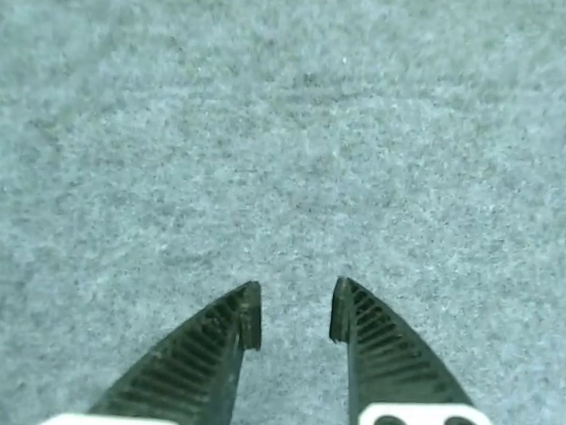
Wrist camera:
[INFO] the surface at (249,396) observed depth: 16.3 centimeters
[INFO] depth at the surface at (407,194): 17.1 centimeters
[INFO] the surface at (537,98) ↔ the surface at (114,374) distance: 20.8 centimeters
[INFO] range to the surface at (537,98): 17.6 centimeters
